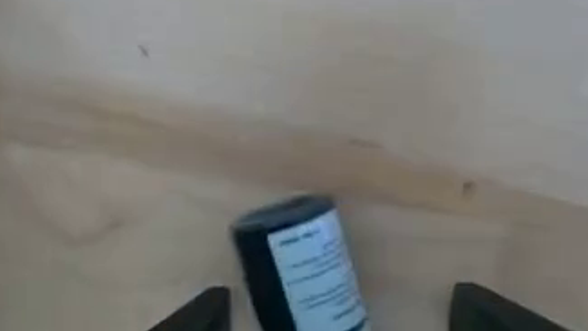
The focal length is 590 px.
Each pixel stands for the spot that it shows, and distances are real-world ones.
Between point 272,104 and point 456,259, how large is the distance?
1.65 inches

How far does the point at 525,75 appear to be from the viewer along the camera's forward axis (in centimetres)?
9.6

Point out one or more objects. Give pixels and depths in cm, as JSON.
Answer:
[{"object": "small dark white-capped dropper bottle", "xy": [310, 322], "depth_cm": 9.2}]

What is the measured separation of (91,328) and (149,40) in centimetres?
5.6

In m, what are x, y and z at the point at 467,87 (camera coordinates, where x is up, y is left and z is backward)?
(0.013, -0.028, -0.097)

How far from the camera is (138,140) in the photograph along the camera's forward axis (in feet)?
0.347

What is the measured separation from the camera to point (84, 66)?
0.105 meters

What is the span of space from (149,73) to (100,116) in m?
0.012

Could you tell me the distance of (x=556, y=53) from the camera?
0.095m

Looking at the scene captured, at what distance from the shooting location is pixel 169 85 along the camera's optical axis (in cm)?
10.4

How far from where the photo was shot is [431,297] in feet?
0.338

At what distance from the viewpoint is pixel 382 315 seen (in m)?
0.105

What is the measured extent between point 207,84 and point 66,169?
1.24 inches

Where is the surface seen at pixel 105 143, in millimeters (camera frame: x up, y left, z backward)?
(4, 34, -107)

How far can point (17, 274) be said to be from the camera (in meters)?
0.113
